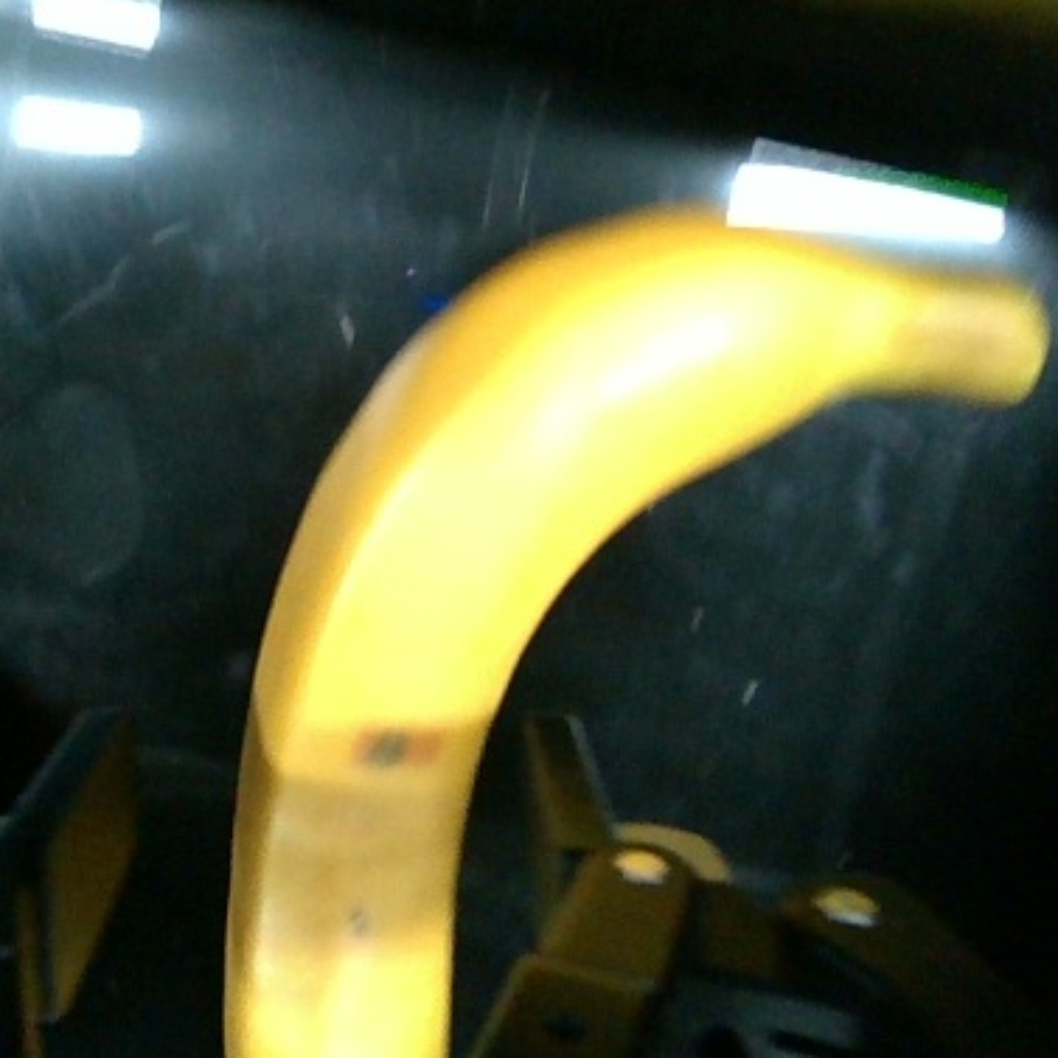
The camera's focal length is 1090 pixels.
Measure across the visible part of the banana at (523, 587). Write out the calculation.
Physical size ≈ 12.9 cm
Opposite edges: (229, 923), (824, 247)
Size in pixels = √((824 − 229)² + (923 − 247)²) = 901 px
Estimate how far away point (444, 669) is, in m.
0.146
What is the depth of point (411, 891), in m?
0.152
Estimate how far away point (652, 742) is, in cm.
18.0
